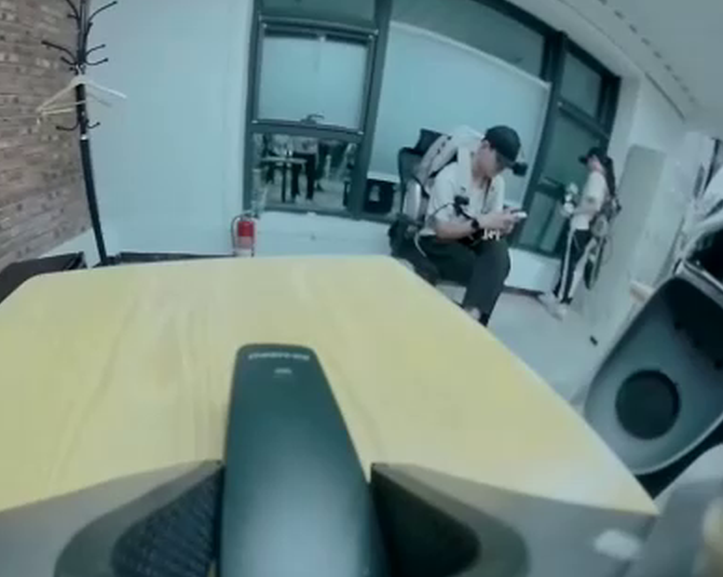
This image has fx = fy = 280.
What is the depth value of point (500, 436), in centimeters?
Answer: 18.1 cm
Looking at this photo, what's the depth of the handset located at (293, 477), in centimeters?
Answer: 8.5 cm
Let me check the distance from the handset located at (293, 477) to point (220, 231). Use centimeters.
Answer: 215.6 cm
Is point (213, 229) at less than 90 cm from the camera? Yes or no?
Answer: No
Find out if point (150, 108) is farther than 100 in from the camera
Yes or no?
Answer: No
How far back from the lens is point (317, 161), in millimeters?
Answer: 2192 mm
